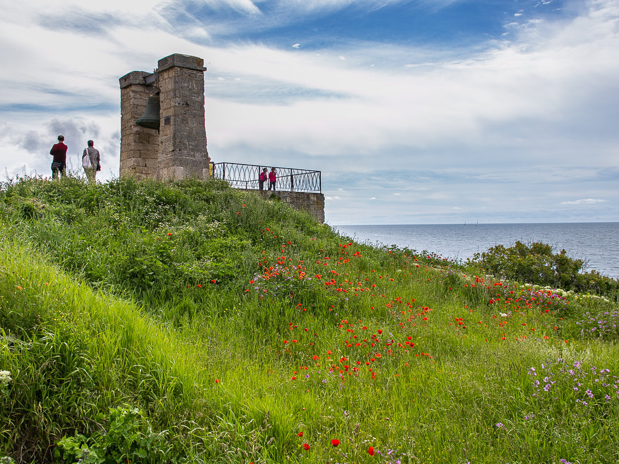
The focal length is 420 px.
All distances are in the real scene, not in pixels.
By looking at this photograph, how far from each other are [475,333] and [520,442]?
3.15 meters

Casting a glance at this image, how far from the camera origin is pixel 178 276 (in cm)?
688

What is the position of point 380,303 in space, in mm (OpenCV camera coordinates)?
(1197, 1214, 7095)

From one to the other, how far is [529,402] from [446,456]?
1.21 meters

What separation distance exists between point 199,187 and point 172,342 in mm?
8096

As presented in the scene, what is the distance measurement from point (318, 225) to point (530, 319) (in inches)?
262

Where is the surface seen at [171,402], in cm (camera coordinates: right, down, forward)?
(-112, 138, 337)

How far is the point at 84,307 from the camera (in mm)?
4038

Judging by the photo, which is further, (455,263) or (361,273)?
(455,263)

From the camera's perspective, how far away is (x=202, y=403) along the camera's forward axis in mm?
3485

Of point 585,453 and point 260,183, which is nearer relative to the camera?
point 585,453

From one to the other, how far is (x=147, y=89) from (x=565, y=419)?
48.3 feet

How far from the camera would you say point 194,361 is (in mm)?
4229

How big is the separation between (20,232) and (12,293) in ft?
11.2

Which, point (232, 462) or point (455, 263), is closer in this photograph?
point (232, 462)

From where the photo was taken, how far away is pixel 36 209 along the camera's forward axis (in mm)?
7917

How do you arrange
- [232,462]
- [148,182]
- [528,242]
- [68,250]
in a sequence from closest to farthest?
[232,462] → [68,250] → [148,182] → [528,242]

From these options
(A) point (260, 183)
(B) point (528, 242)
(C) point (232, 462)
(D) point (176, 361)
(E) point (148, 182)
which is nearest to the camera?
(C) point (232, 462)

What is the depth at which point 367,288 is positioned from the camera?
308 inches

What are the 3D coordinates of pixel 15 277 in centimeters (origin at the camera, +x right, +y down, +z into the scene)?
(-286, 44, 406)

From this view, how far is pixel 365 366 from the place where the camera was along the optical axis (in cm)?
468

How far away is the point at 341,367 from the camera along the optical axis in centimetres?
467

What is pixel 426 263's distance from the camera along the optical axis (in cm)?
1227
